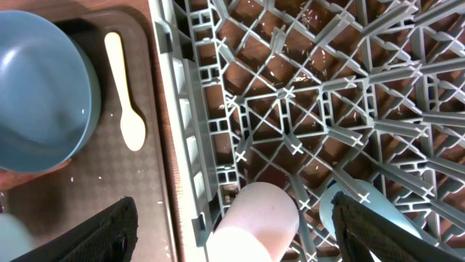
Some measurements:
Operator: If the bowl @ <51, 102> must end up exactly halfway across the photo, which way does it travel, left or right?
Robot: Right.
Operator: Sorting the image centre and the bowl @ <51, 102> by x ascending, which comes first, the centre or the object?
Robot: The object.
